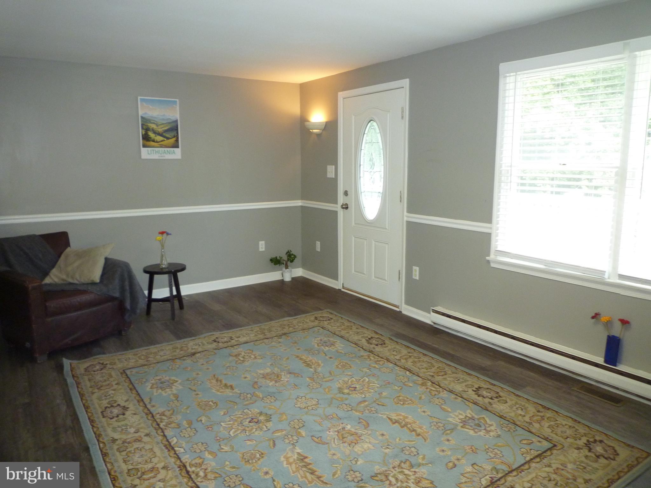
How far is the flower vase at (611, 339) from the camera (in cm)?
290.2
